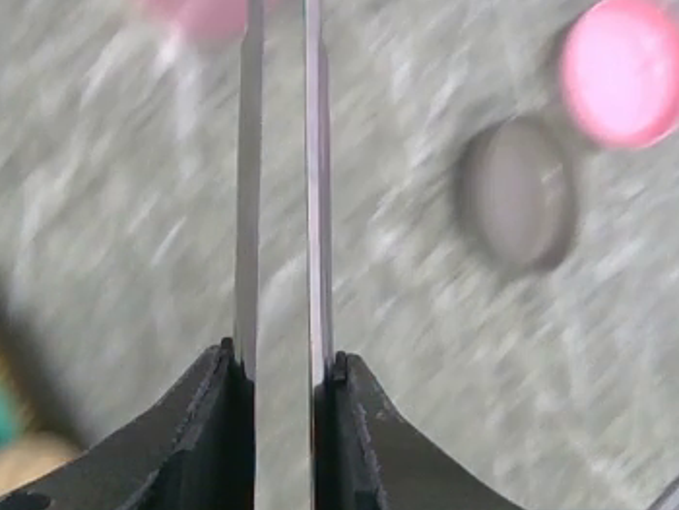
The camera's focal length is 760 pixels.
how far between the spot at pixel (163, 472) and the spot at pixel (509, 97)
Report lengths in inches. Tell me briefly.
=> They're about 20.1 inches apart.
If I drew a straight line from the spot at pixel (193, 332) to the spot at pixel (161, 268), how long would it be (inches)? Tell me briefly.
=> It's about 1.6 inches.
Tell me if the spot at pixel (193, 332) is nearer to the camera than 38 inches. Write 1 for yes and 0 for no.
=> 1
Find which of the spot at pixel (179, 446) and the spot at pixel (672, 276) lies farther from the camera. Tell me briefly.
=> The spot at pixel (672, 276), I'd say.
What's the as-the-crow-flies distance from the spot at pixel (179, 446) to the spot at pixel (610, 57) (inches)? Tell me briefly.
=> Just about 22.6 inches.
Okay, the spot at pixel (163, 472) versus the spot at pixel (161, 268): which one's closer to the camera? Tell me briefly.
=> The spot at pixel (163, 472) is closer to the camera.
